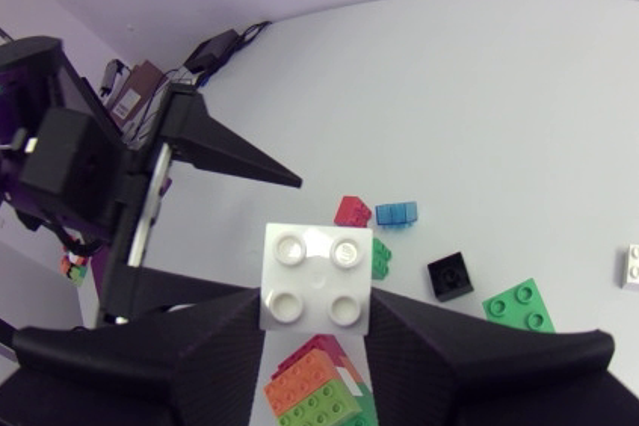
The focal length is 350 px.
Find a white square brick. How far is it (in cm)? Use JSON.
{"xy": [317, 257], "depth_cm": 9.6}
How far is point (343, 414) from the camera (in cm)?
21.6
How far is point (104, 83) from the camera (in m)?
1.058
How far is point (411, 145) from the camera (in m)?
0.385
